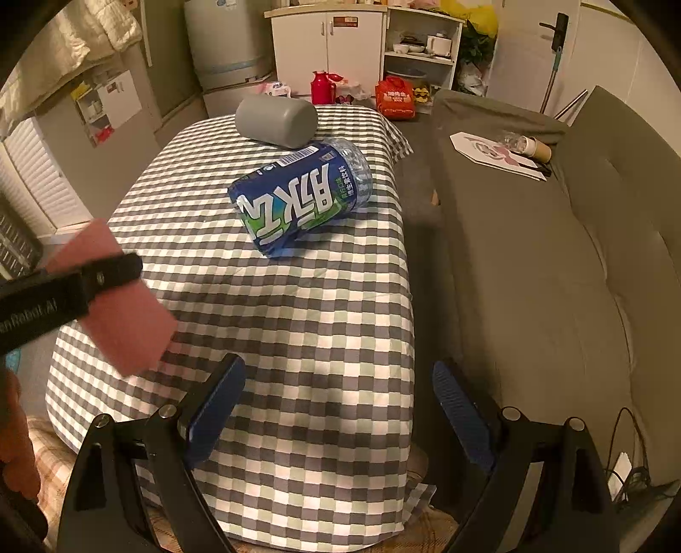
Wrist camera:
The photo places the surface at (258,370) at a depth of 17.2 cm.
The estimated depth of the surface at (525,275) from the camera is 46.4 cm.
The distance of the surface at (313,291) from the surface at (374,472) is about 14.0 cm.
Comparing the surface at (479,458) with the surface at (133,411), the nearer to the camera is the surface at (479,458).
